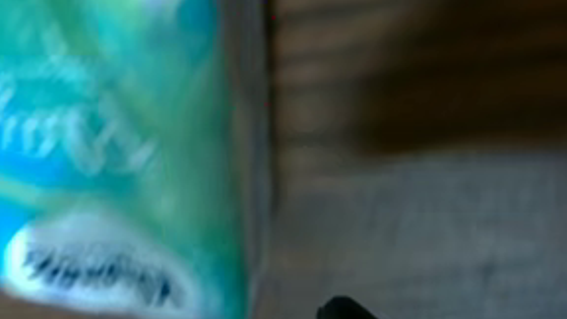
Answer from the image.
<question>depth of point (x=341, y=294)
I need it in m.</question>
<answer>0.135 m</answer>
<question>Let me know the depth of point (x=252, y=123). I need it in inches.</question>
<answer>4.2 in</answer>
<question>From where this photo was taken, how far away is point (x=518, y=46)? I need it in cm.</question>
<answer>10.3 cm</answer>
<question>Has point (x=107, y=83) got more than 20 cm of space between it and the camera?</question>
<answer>No</answer>
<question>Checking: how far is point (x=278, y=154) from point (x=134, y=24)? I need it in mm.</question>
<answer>47 mm</answer>
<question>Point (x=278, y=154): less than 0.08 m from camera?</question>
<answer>No</answer>
